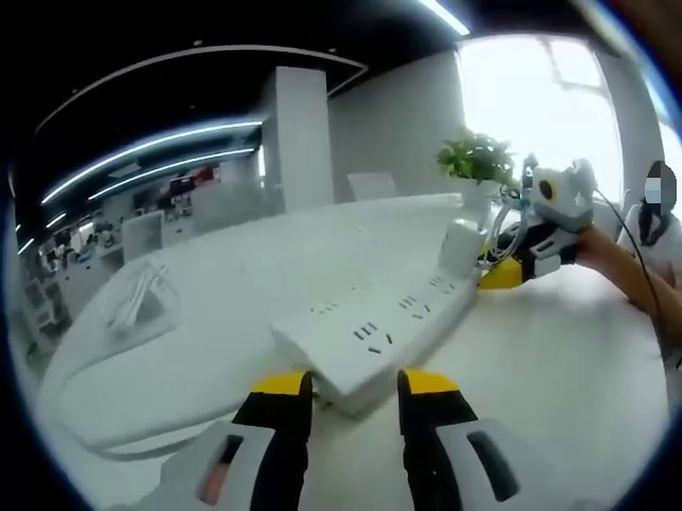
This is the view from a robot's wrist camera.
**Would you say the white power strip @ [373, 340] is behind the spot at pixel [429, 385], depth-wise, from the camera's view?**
Yes.

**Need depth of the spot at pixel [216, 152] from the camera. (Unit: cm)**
345.8 cm.

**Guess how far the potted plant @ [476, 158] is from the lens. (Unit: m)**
0.738 m.

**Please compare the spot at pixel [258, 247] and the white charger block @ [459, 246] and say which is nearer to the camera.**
The white charger block @ [459, 246].

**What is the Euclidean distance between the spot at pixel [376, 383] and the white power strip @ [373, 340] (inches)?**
1.0 in.

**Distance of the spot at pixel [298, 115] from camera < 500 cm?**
Yes.

